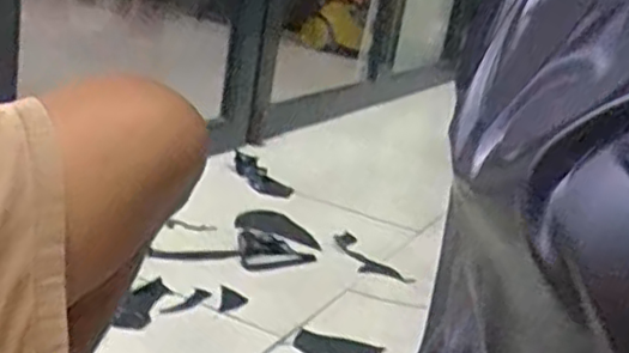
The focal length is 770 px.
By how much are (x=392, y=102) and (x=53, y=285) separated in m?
2.492

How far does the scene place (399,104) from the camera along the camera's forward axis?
9.404 ft

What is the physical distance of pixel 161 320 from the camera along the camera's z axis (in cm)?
118.5

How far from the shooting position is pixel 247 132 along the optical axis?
7.255ft

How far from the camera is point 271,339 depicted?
47.18 inches

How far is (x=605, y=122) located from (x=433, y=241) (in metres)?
1.472

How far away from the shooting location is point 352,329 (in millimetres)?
1244

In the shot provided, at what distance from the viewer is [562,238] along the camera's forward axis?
18.2 centimetres

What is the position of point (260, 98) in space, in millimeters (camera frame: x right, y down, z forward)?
(-154, -222, 2200)

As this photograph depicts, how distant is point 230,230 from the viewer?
5.225 ft

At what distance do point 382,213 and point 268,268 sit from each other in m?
0.483

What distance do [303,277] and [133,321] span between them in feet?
1.144

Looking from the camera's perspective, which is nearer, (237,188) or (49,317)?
(49,317)

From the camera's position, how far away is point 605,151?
0.552 ft

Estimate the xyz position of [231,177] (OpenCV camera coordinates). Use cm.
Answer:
(-20.5, 0.3, 190.9)

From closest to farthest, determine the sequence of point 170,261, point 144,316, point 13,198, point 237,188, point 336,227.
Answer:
point 13,198, point 144,316, point 170,261, point 336,227, point 237,188

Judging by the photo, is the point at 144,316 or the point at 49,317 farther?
the point at 144,316

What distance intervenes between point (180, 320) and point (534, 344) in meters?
1.048

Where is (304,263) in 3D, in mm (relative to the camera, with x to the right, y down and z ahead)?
(-18, 166, 1459)

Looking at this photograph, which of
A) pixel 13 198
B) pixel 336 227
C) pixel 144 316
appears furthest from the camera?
pixel 336 227

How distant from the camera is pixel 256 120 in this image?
2208mm

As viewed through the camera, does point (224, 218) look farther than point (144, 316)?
Yes

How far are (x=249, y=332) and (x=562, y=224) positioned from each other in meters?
1.058
